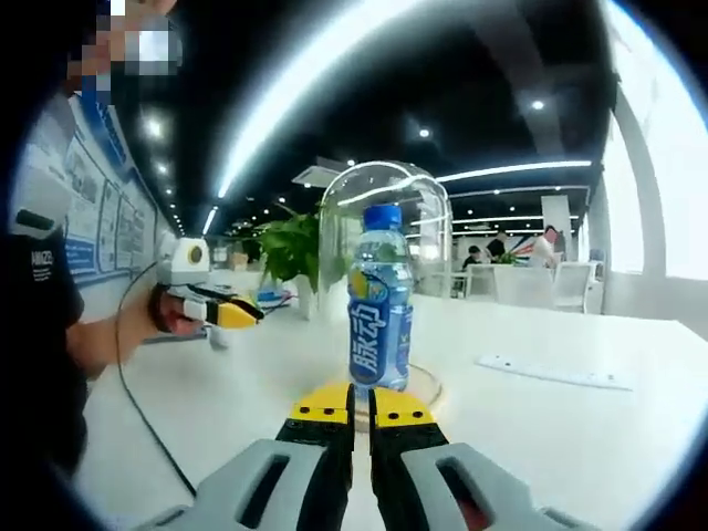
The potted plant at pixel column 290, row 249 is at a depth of 0.5 meters.
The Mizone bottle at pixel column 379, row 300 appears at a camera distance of 0.2 meters.
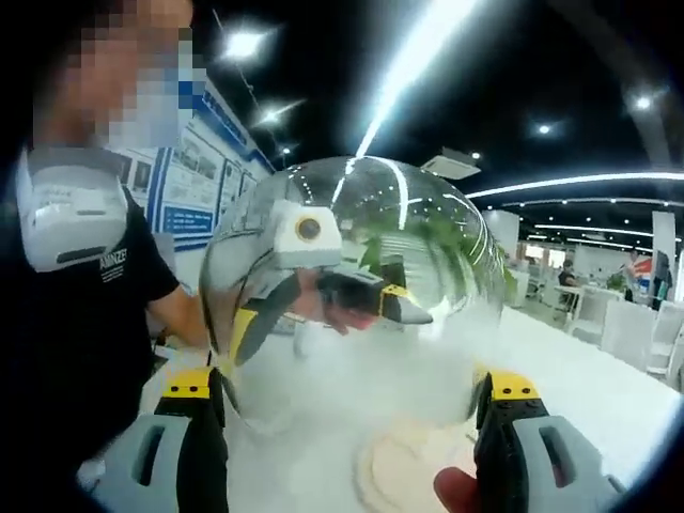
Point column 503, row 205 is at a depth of 4.5 meters.
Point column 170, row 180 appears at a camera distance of 1.4 meters.
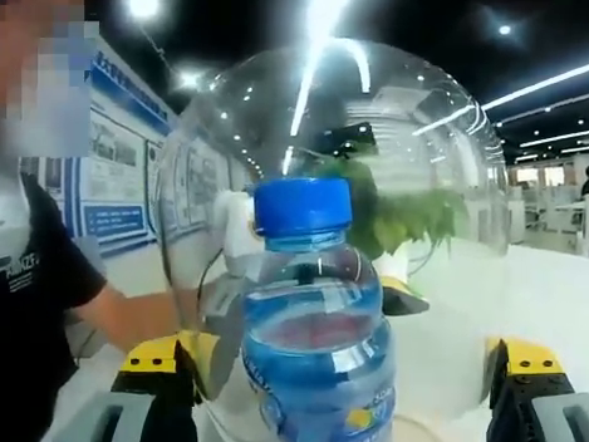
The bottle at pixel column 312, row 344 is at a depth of 0.1 meters.
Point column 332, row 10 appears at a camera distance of 1.9 meters.
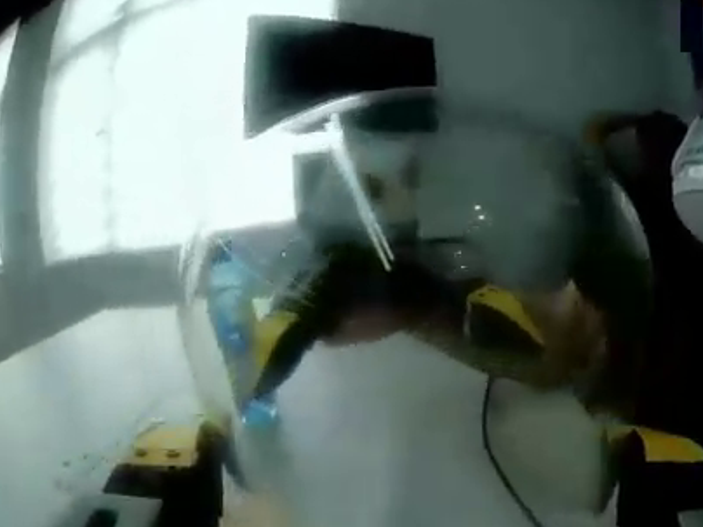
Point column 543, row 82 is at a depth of 1.1 meters.
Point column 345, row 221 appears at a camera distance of 0.2 meters.
